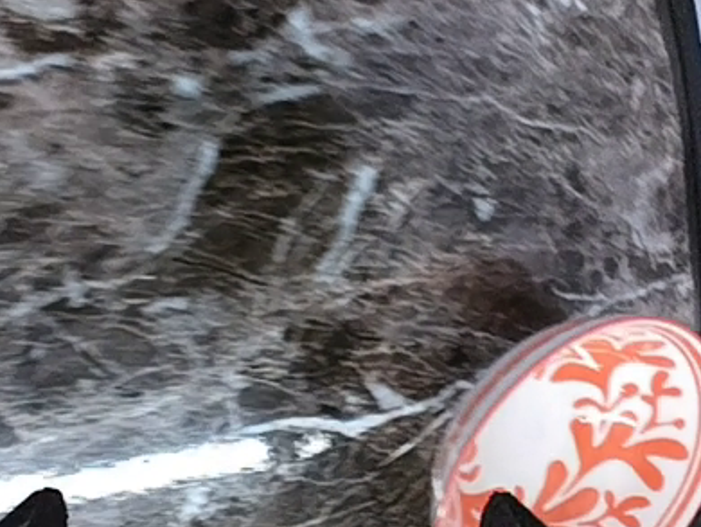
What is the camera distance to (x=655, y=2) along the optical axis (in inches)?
8.79

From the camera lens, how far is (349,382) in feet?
0.716

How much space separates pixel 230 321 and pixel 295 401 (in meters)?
0.038

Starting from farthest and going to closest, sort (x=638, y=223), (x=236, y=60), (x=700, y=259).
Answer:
(x=700, y=259) > (x=638, y=223) > (x=236, y=60)

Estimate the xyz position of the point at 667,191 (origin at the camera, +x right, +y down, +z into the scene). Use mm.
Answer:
(136, -28, 239)

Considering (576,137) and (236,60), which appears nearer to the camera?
(236,60)

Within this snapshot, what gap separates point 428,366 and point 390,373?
1.5 cm

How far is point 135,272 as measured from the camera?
19.3 centimetres

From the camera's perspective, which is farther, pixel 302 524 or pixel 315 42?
pixel 302 524

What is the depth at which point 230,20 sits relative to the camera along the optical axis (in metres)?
0.186

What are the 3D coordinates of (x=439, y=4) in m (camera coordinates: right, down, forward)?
(0.033, -0.089, 0.201)

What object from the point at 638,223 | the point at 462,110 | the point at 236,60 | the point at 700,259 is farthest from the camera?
the point at 700,259

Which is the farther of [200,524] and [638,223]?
[638,223]

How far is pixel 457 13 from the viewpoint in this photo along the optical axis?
0.667 ft

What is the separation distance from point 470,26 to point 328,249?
0.094 meters

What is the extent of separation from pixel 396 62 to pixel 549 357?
10.8cm

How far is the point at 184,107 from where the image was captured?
187mm

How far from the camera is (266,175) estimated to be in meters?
0.198

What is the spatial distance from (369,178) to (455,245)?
0.040 metres

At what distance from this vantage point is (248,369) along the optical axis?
0.208 m

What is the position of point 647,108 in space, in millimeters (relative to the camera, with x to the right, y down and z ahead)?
(124, -61, 230)

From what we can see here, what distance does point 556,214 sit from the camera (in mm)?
227

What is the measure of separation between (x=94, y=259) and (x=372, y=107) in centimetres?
10.6
